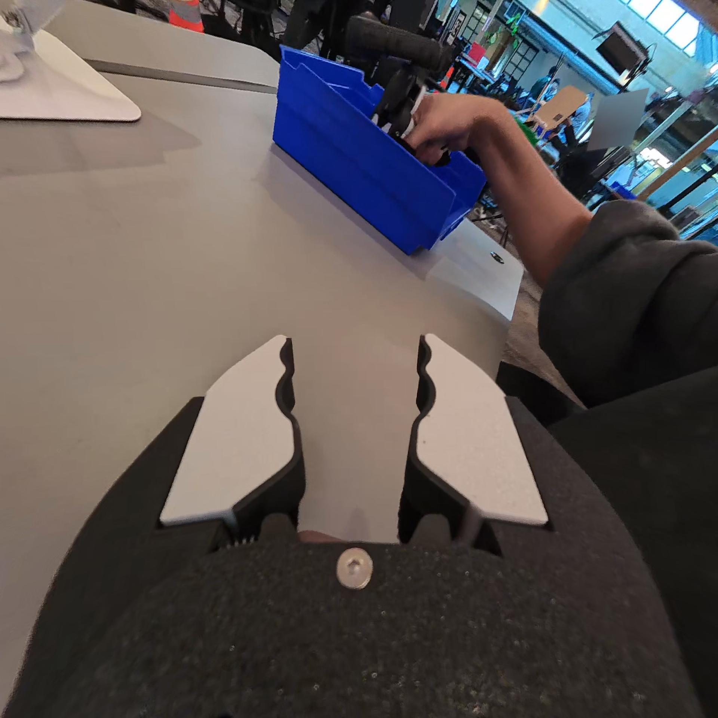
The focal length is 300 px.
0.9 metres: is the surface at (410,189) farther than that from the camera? Nope.
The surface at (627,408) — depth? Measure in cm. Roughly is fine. About 26 centimetres.
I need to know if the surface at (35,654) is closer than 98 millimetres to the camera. Yep.
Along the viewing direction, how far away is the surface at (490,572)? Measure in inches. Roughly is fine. About 2 inches.
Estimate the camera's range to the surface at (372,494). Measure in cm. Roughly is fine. About 21 centimetres.
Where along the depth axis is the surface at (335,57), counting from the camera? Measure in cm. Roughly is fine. About 315 centimetres.
